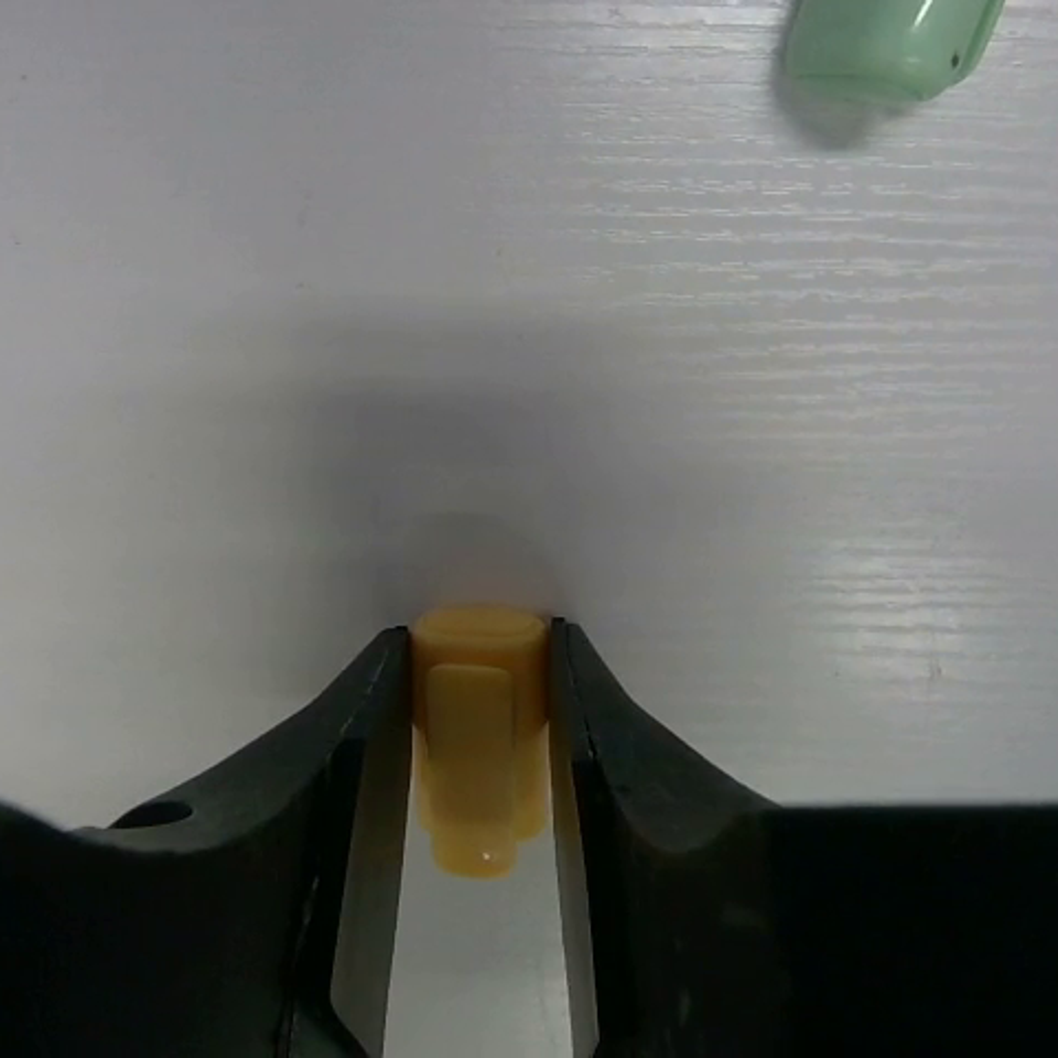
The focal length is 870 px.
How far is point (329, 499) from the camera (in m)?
0.148
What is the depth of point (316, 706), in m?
0.107
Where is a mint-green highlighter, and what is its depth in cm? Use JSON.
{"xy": [854, 49], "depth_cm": 10.3}
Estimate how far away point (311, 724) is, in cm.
10.1
